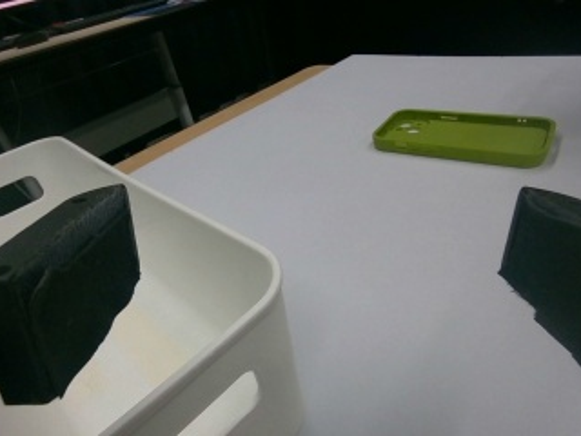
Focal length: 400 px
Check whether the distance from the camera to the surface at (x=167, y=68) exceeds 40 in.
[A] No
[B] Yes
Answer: [B] Yes
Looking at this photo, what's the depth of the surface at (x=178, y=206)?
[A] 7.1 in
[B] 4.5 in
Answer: [A] 7.1 in
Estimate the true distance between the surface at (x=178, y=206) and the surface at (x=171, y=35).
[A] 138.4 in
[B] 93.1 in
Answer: [B] 93.1 in
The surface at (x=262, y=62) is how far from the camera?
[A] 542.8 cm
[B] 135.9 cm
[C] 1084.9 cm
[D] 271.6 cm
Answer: [D] 271.6 cm
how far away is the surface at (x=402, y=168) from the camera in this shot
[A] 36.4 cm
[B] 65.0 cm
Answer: [A] 36.4 cm
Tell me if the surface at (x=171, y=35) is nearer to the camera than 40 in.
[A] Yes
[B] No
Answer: [B] No
